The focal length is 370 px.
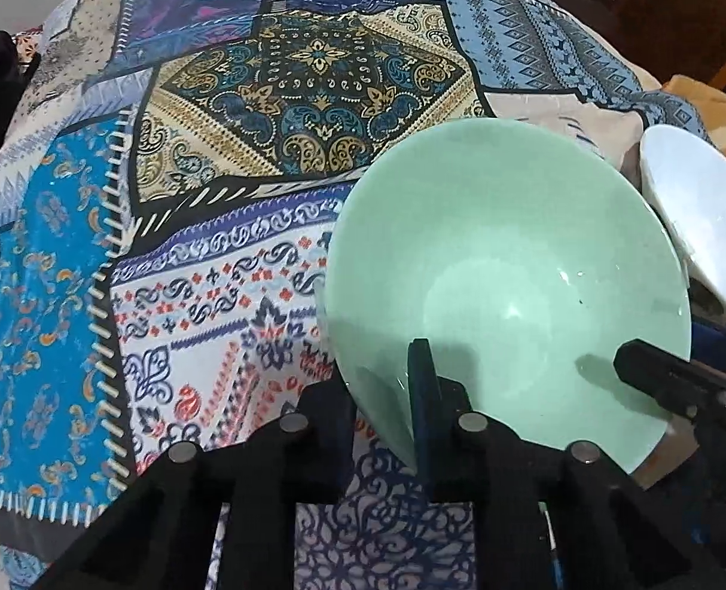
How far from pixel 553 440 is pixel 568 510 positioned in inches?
2.92

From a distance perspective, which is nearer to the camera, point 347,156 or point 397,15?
point 347,156

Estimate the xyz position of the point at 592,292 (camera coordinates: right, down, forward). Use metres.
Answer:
(0.103, 0.001, 0.143)

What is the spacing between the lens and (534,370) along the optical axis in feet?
0.48

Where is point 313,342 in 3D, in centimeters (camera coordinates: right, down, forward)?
(-2.0, 1.9, 14.4)

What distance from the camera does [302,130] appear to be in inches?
7.42

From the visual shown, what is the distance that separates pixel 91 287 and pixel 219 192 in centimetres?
9.1

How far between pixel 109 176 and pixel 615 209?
273mm

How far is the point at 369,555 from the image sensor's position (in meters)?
0.12

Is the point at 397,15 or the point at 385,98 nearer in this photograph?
the point at 385,98

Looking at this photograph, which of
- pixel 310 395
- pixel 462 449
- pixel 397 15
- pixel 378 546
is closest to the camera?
pixel 462 449

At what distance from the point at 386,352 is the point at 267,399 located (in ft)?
0.18

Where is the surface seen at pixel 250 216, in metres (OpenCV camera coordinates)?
(-0.052, -0.035, 0.160)

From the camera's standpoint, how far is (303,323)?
0.480 ft

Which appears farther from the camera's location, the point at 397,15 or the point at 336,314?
the point at 397,15

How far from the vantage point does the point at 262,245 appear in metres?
0.15

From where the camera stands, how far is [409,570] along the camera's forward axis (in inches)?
4.27

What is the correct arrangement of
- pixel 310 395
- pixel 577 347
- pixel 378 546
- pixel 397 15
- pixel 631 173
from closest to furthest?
pixel 310 395, pixel 378 546, pixel 577 347, pixel 631 173, pixel 397 15

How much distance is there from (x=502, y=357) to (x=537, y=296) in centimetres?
3.3

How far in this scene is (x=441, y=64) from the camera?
22.4cm

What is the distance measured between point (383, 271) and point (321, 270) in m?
0.03

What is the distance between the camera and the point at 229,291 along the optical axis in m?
0.15

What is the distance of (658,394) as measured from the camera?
9.5cm
